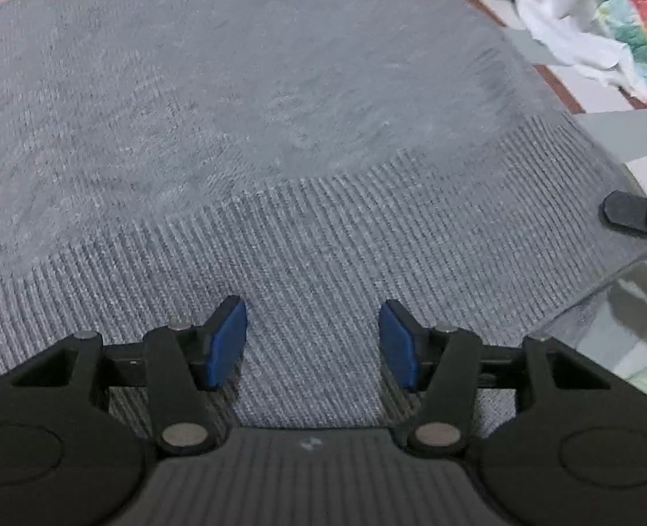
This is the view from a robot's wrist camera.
In the depth comparison of the spot at pixel [369, 437] and the spot at pixel [628, 241], the closer one is the spot at pixel [369, 437].
The spot at pixel [320, 75] sits 22 centimeters from the camera.
The distance from the camera to the spot at pixel [639, 176] is 33 centimeters.
The segment joining the spot at pixel [628, 241] and the spot at pixel [175, 356] has a length of 24 centimeters.
Measured point to point, the spot at pixel [332, 106] and the spot at pixel [79, 410] are 19 centimeters apart.
The estimated distance from the spot at pixel [369, 437] to the spot at pixel [639, 176] is 41 centimeters.
From the look of it, the spot at pixel [175, 356] is 9 centimeters from the camera.
